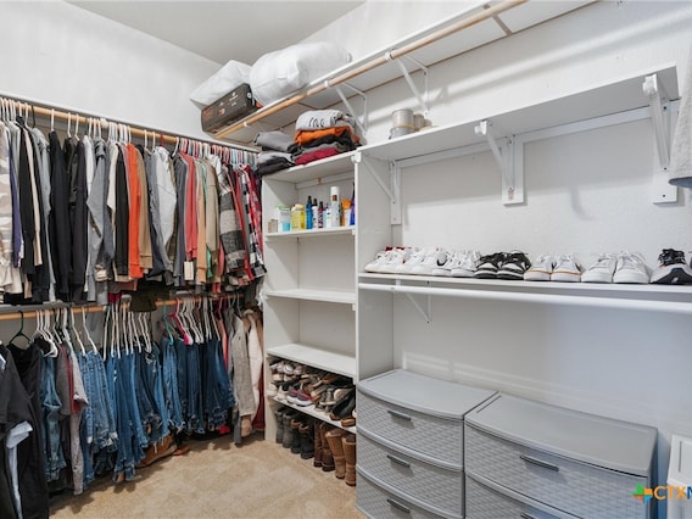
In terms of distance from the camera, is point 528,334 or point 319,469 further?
point 319,469

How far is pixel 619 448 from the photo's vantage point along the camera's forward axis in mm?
1178

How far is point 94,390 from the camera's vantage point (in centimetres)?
190

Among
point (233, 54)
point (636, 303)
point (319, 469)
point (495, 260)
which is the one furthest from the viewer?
point (233, 54)

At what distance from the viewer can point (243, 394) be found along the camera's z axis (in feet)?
7.89

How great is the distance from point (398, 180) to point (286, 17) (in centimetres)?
128

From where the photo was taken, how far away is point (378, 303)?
1952 mm

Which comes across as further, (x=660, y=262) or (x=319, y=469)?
(x=319, y=469)

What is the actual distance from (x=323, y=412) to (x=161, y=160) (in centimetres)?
167

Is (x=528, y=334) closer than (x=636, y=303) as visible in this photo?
No

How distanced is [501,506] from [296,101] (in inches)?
83.1

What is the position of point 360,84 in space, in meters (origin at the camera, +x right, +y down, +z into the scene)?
(0.08, -0.99, 2.10)

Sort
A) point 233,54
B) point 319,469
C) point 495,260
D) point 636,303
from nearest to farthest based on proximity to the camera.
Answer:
point 636,303 → point 495,260 → point 319,469 → point 233,54

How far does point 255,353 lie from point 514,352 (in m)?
1.61

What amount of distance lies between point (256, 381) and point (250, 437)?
0.40 m

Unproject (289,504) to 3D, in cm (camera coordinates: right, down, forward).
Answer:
(-28, 121, 183)

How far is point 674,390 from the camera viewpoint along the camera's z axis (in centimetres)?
128

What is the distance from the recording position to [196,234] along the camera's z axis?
6.88ft

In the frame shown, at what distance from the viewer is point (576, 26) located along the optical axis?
4.85 feet

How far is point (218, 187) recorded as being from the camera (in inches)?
88.9

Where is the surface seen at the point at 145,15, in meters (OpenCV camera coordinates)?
(-1.23, -1.50, 2.27)

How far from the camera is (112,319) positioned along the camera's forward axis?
2.07 metres

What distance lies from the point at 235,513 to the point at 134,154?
1.88 metres
